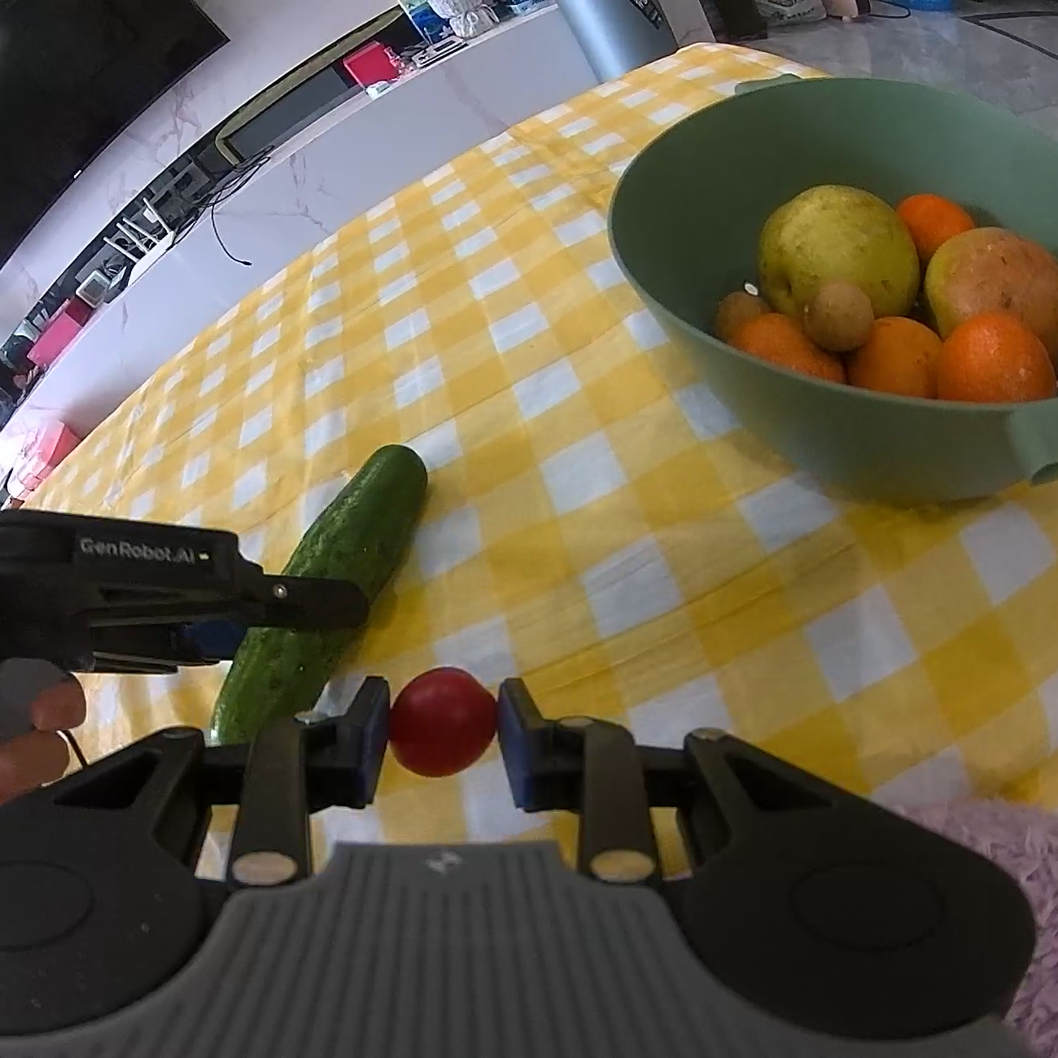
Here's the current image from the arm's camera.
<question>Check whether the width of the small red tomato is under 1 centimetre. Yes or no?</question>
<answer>No.</answer>
